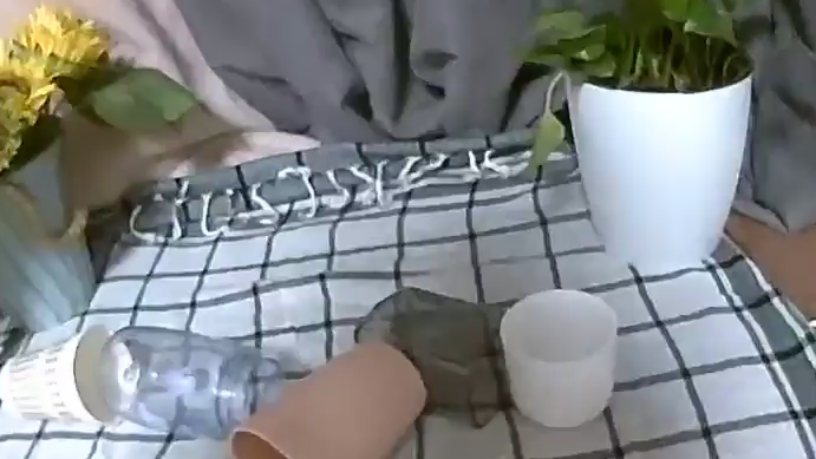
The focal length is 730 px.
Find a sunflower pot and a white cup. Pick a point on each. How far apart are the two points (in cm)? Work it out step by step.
Sunflower pot: pixel (19, 238), depth ≈ 54.0 cm
White cup: pixel (557, 334), depth ≈ 41.6 cm
Difference in the image plane ≈ 42.9 cm
Depth difference = 54.0 − 41.6 = 12.4 cm
Total distance = √(difference in the image plane² + depth difference²) = √(42.9² + 12.4²) = 44.7 cm
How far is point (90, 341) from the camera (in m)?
0.47
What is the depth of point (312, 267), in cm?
61.8
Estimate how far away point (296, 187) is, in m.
0.68
